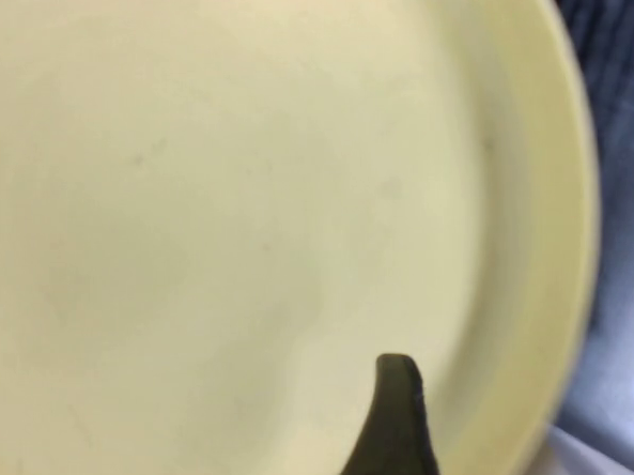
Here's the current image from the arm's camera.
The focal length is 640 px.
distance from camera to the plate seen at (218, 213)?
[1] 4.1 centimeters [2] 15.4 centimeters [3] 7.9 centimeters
2
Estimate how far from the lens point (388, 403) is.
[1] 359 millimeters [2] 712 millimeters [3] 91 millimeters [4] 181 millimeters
3
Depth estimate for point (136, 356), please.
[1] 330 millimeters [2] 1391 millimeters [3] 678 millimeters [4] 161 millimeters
4
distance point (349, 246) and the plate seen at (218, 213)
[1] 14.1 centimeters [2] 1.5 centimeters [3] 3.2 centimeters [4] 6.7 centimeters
3
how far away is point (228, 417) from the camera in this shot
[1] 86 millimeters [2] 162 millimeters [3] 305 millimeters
2
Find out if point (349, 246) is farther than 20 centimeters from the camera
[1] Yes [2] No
2
